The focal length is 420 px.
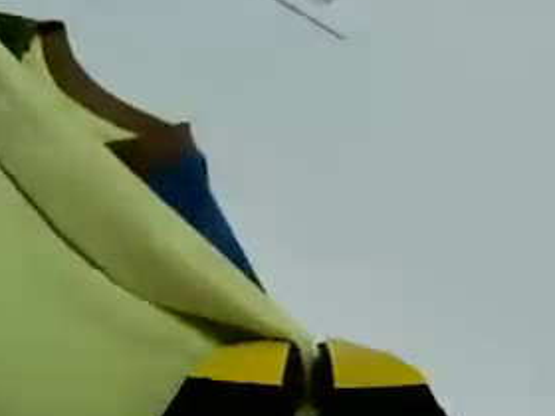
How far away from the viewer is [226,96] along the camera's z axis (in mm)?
223

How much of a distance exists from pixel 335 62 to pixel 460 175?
0.11m

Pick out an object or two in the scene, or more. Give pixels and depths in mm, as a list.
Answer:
- folded garment (187, 191): 179 mm

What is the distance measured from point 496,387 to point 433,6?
1.067 ft

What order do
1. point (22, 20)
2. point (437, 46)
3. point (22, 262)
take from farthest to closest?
point (437, 46) > point (22, 20) > point (22, 262)

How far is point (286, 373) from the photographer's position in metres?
0.10

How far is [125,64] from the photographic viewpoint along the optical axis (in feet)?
0.72

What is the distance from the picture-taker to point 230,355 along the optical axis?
0.340ft

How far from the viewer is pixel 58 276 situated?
0.14 metres

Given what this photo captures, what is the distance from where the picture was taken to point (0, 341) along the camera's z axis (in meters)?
0.12

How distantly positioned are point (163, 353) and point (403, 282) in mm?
109

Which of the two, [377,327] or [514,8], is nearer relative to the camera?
[377,327]

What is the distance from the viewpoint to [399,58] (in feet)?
0.91

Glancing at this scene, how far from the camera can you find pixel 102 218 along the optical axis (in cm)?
14.2

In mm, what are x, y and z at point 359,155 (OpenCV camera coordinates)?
(44, -27, 219)

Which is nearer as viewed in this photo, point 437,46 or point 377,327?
point 377,327

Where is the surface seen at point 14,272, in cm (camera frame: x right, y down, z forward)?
(-9.4, 2.6, 13.0)

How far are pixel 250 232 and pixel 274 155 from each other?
0.05m
